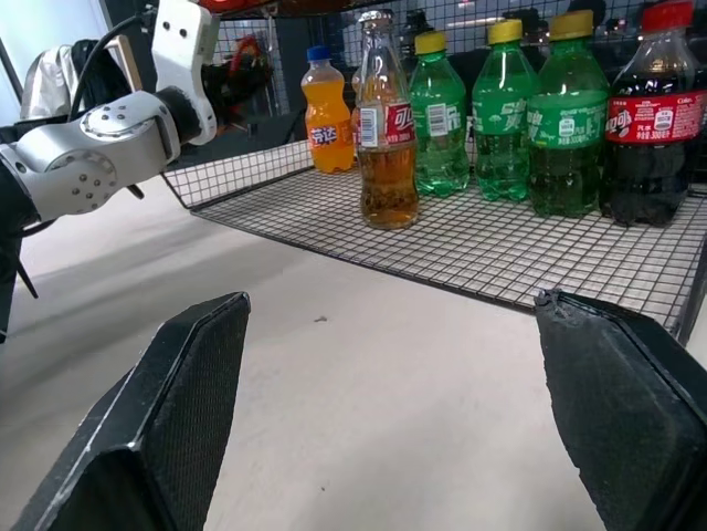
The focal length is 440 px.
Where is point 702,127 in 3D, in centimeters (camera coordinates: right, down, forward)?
(24.5, -9.5, 29.7)

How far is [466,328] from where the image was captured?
0.813 feet

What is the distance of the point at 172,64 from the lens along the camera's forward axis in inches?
13.82

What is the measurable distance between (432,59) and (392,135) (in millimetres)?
107

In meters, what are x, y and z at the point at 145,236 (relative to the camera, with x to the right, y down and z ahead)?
(-0.216, -0.031, 0.462)

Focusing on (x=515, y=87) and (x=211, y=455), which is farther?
(x=515, y=87)

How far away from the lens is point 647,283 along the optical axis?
10.31 inches

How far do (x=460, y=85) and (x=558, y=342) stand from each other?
37.5cm

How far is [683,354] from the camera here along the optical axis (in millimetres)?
66

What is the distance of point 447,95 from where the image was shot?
1.323 ft

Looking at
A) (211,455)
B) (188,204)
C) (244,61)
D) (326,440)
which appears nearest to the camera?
(211,455)

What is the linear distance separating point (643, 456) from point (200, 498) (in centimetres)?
6.8

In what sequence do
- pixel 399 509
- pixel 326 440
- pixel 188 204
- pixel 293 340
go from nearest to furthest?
pixel 399 509 < pixel 326 440 < pixel 293 340 < pixel 188 204

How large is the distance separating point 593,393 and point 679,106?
0.304 meters

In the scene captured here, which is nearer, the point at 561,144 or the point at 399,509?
the point at 399,509

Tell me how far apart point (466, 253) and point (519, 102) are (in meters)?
0.147

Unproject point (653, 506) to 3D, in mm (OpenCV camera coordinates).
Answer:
(44, 34, 61)

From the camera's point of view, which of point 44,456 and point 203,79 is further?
point 203,79

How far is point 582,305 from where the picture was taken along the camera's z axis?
8.3 centimetres

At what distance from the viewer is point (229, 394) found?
0.286ft

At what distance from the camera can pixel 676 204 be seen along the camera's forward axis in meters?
0.312

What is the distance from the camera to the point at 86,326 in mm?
305

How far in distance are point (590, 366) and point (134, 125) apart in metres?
0.348
